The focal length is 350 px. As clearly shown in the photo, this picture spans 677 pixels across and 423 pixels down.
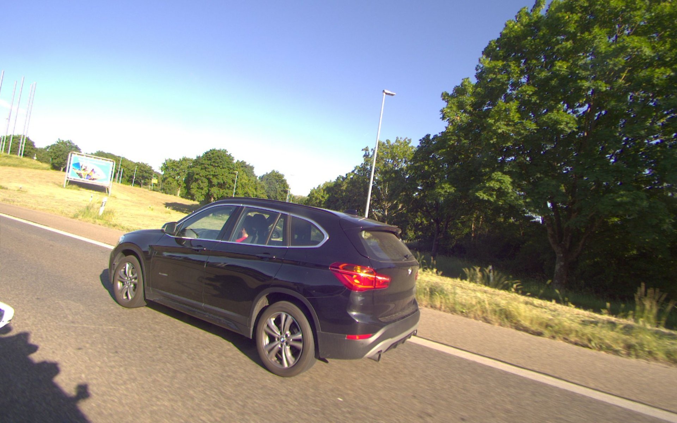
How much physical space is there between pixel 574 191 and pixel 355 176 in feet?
82.4

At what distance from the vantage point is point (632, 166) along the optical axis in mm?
15720

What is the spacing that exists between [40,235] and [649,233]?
2130 centimetres

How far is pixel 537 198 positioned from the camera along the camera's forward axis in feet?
56.9

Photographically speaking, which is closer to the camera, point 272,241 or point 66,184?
point 272,241

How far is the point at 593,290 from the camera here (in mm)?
23788

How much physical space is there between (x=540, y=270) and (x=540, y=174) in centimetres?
1561

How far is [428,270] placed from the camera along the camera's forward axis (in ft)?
9.30

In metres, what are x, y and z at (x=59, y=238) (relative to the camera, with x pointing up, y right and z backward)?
(-0.47, -7.75, -9.60)

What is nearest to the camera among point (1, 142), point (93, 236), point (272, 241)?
point (272, 241)

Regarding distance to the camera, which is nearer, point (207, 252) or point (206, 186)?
point (207, 252)

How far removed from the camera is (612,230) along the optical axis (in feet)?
70.2

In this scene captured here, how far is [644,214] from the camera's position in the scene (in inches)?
617

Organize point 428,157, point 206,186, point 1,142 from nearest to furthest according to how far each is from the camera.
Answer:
point 428,157 < point 1,142 < point 206,186

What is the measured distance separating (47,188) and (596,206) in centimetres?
8984

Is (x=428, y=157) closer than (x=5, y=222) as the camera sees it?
No

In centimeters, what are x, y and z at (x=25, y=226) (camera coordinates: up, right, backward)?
(-18, -995, -1099)

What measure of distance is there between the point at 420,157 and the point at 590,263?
14774mm

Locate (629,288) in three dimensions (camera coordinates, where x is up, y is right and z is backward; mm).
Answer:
(-3945, 17658, -21239)

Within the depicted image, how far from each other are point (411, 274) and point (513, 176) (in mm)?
17830

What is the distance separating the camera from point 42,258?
688 centimetres

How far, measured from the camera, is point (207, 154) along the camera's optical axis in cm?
6995

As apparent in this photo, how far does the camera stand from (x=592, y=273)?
73.8 ft
